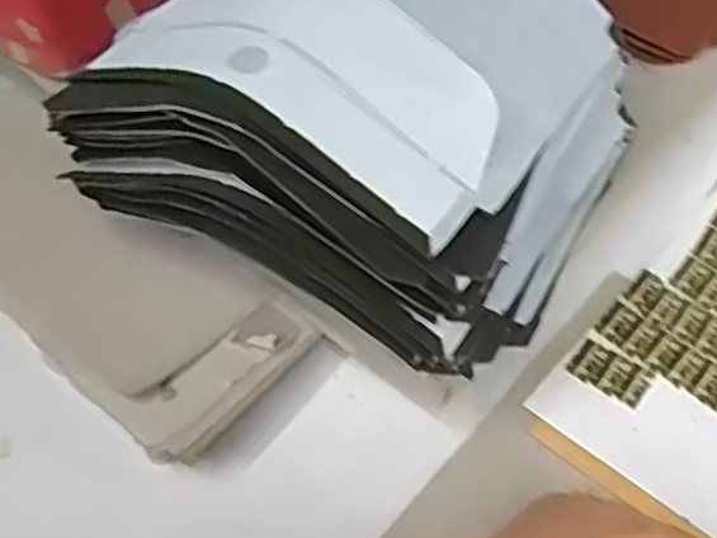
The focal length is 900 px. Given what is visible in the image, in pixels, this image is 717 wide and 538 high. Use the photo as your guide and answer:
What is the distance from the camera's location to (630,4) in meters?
0.55

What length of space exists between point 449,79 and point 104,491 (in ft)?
0.94

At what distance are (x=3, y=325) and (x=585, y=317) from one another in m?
0.35

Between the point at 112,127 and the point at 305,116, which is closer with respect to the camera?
the point at 305,116

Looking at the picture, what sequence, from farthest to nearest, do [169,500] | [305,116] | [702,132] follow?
[702,132], [169,500], [305,116]

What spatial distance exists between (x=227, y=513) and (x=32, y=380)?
0.453 ft

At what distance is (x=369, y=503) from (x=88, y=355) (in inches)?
11.92

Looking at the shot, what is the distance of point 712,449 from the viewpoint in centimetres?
47.4

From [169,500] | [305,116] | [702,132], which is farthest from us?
[702,132]

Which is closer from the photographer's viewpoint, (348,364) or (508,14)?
(508,14)

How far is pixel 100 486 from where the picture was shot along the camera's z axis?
1.633 feet

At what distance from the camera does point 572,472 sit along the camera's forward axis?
0.48 m

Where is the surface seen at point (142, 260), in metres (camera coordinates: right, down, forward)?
(-0.167, -0.007, 0.708)

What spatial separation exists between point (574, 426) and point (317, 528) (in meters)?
0.15

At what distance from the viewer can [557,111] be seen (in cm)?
44.1

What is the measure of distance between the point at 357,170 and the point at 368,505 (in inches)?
8.88

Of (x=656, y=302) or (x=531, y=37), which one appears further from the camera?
(x=656, y=302)

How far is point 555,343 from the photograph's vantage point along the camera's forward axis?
1.710 feet

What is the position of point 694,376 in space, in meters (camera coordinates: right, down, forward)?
(0.189, 0.060, 0.498)

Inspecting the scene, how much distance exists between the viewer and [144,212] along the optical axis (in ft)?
1.55

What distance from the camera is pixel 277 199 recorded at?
39.5 centimetres

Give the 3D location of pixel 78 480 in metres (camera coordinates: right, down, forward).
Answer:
(-0.151, 0.113, 0.500)

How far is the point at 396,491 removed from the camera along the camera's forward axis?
51.8 centimetres
